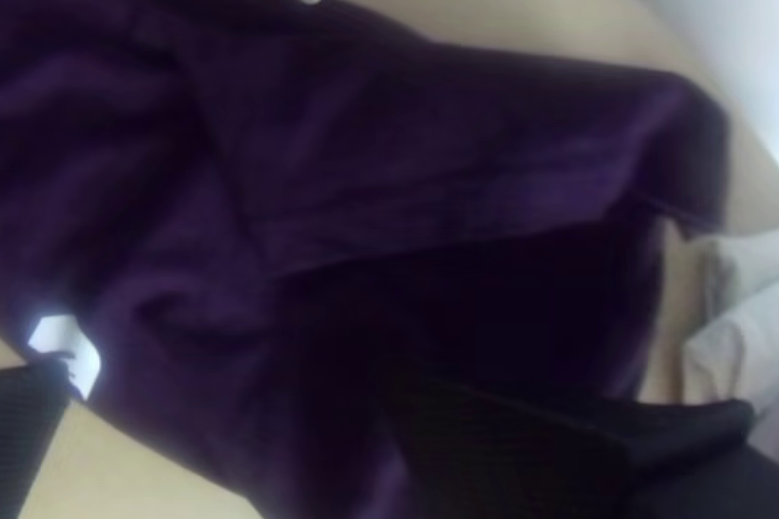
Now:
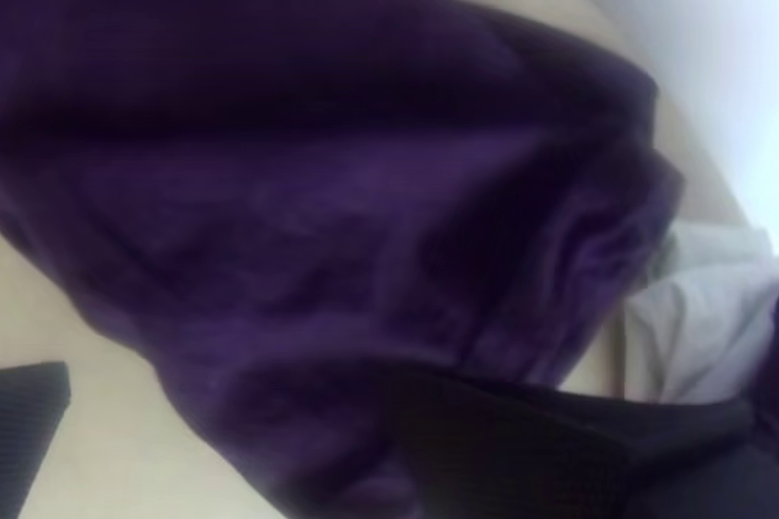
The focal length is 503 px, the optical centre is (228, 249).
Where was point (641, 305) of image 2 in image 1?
[699, 349]
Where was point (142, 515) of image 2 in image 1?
out of view
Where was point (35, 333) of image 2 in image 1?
[87, 457]
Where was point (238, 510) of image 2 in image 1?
out of view
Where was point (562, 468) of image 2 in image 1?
on the gripper
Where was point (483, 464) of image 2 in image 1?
on the gripper
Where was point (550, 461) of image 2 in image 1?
on the gripper
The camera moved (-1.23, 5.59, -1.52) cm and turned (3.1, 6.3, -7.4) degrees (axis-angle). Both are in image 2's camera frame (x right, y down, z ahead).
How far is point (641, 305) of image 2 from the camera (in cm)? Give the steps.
In image 1: (699, 349)
Lens distortion: too large to triangulate
Depth ≈ 19.4 cm
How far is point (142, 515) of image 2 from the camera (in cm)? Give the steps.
In image 1: out of view, so can't triangulate
Depth ≈ 19.5 cm
